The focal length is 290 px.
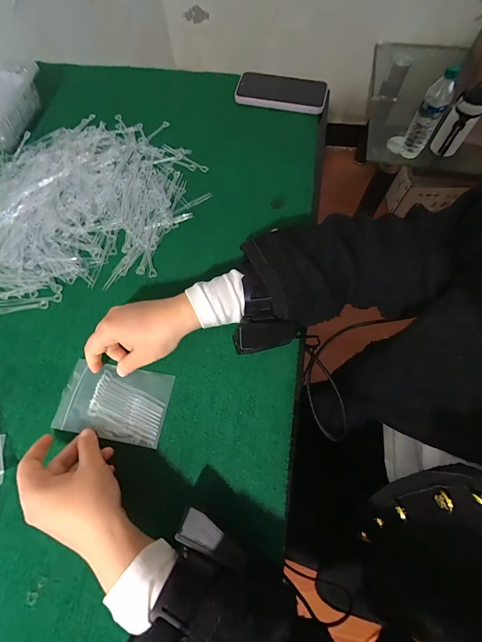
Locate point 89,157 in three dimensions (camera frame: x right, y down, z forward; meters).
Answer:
(-0.242, -0.261, 0.472)

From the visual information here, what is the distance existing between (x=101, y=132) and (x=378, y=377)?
57.3 cm

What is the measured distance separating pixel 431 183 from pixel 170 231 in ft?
3.695

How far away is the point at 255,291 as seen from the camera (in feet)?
1.044

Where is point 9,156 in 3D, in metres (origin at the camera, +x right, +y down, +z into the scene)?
(-0.379, -0.270, 0.482)

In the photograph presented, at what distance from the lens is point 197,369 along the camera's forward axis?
35.6cm

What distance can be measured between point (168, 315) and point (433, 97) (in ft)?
2.927

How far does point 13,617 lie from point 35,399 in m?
0.200

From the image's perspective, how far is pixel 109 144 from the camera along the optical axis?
1.596 ft

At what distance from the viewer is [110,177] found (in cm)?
45.3

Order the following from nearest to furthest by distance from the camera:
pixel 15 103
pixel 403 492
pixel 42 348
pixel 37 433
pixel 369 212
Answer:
1. pixel 403 492
2. pixel 37 433
3. pixel 42 348
4. pixel 15 103
5. pixel 369 212

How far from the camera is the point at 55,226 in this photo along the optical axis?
0.425 meters

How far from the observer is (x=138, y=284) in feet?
1.315

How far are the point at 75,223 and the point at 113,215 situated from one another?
0.053 meters

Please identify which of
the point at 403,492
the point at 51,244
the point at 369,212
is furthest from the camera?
the point at 369,212

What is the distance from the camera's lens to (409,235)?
310 mm

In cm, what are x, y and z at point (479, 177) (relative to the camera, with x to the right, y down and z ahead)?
(71.8, -43.4, 88.9)

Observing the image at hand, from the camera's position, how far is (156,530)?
278mm

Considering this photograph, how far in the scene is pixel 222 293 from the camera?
0.315 meters

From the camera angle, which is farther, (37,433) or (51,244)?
(51,244)

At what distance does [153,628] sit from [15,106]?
26.99 inches

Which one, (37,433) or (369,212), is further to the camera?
(369,212)

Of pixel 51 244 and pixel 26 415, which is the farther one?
pixel 51 244
